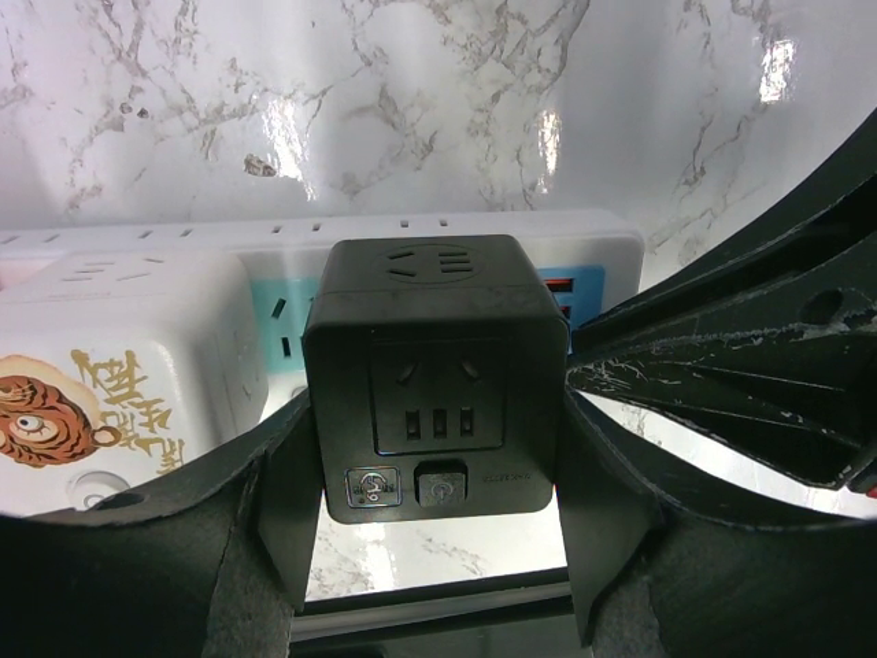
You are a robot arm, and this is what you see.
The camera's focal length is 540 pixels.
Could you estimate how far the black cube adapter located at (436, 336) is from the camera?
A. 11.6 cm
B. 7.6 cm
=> A. 11.6 cm
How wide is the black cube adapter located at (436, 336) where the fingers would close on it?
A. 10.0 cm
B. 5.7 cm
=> B. 5.7 cm
